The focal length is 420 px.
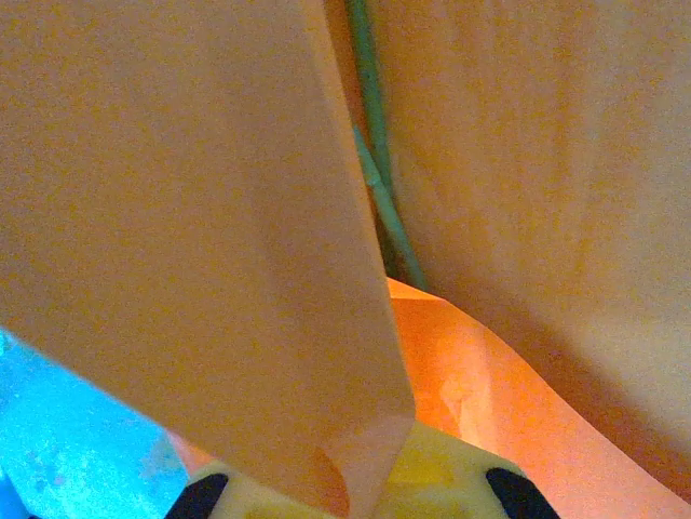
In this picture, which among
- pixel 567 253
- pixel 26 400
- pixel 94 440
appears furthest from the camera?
pixel 26 400

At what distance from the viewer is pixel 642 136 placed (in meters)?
0.092

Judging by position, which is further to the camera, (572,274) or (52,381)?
(52,381)

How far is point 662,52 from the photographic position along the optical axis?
0.283 feet

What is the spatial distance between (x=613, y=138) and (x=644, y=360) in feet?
0.186

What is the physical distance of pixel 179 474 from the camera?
10.55 inches

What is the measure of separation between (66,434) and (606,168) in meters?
0.428

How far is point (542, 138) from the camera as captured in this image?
0.337 feet

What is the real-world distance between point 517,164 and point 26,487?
2.040 feet

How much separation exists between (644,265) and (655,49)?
48 mm

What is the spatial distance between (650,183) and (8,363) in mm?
483

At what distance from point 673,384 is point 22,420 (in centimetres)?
51.7

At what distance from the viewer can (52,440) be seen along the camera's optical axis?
37.8 cm

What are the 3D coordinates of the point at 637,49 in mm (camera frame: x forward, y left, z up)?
(88, -61, 45)

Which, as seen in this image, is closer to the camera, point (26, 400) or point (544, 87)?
point (544, 87)

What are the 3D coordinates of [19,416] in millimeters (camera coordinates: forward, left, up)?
(407, 322, -153)

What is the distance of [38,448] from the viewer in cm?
40.7

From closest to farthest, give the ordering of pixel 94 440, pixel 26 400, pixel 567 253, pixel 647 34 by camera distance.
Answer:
1. pixel 647 34
2. pixel 567 253
3. pixel 94 440
4. pixel 26 400

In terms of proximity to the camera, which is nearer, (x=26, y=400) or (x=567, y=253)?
(x=567, y=253)

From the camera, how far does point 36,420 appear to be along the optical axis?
1.263 ft

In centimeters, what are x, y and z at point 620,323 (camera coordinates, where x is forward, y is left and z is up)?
(10.7, -7.0, -1.6)

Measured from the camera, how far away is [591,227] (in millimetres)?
103

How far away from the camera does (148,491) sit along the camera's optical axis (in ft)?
0.983
